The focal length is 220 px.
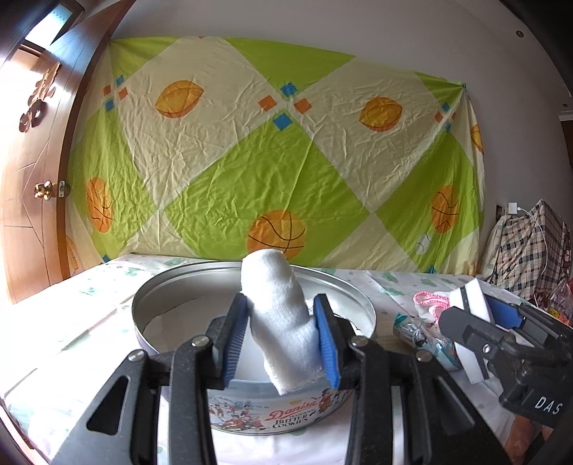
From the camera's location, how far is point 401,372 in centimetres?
6.3

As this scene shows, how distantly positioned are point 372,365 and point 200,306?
0.29m

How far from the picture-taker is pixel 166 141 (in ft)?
1.56

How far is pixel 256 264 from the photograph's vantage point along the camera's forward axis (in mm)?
126

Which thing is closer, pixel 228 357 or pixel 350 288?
pixel 228 357

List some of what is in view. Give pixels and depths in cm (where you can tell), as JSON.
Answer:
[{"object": "round cookie tin", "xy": [172, 290], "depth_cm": 27.9}, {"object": "wooden door", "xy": [32, 172]}, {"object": "plaid bag", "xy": [530, 247]}, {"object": "sponge", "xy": [472, 362]}, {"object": "shiny wrapper", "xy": [419, 336], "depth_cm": 20.3}, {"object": "rolled white cloth", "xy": [278, 315], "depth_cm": 10.4}]

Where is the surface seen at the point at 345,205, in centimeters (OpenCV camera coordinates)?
(16.7, -10.0, 53.8)

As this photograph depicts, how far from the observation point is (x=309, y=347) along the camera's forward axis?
97 mm

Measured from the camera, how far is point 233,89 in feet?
1.50

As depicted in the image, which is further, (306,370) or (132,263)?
(132,263)

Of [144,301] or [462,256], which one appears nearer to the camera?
[144,301]

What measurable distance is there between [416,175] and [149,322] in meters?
0.71

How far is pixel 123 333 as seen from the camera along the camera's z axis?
20.7 centimetres

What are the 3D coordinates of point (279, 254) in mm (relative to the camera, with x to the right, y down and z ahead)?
(-1, 6, 133)

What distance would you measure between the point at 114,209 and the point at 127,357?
0.63 metres

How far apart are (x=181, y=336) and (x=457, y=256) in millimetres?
833

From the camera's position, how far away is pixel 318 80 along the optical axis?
1.522 feet

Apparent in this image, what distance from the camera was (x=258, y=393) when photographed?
10.7 centimetres
